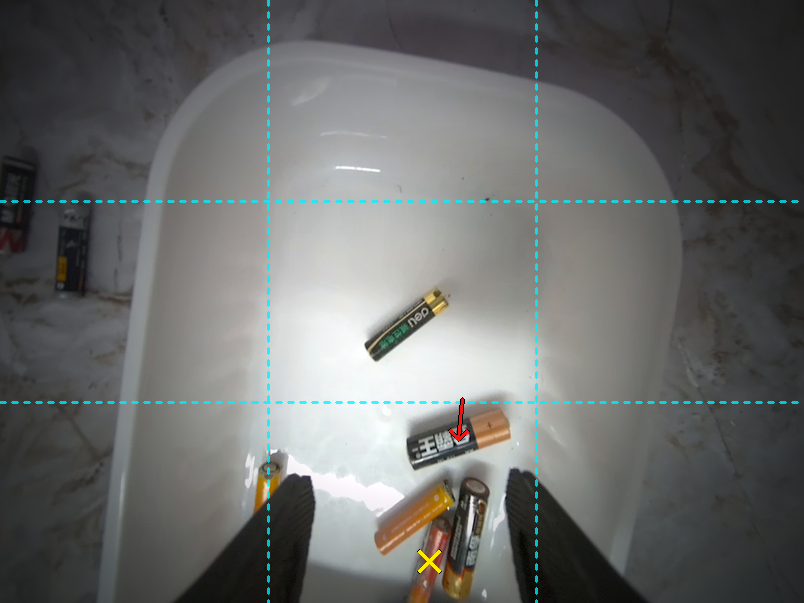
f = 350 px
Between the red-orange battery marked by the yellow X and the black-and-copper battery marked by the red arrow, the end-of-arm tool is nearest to the black-and-copper battery.
